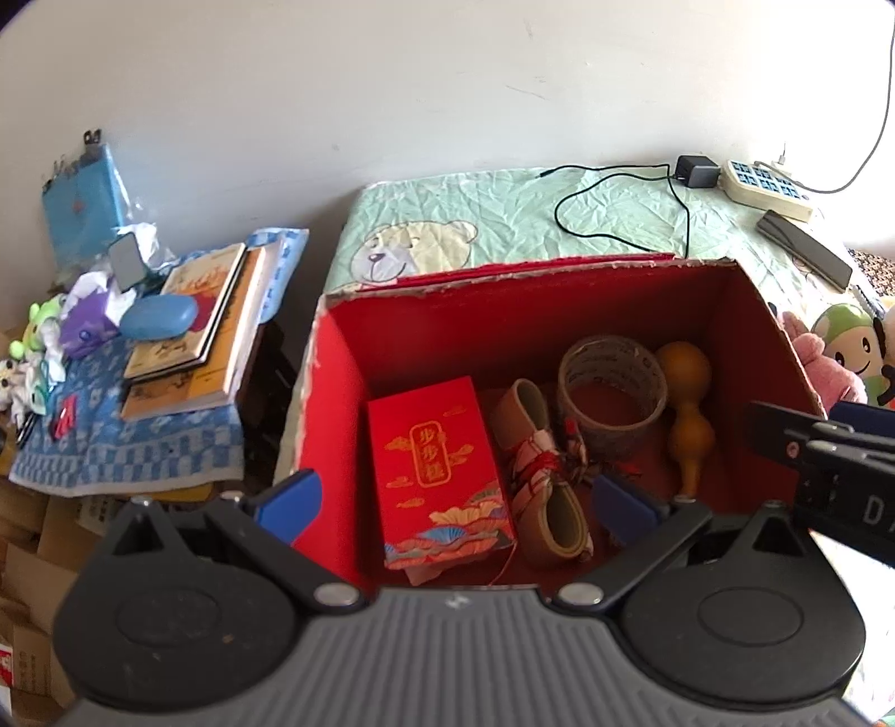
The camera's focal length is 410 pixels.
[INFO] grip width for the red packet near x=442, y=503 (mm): 79
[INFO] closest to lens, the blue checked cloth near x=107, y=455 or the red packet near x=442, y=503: red packet
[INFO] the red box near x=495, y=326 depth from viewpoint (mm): 279
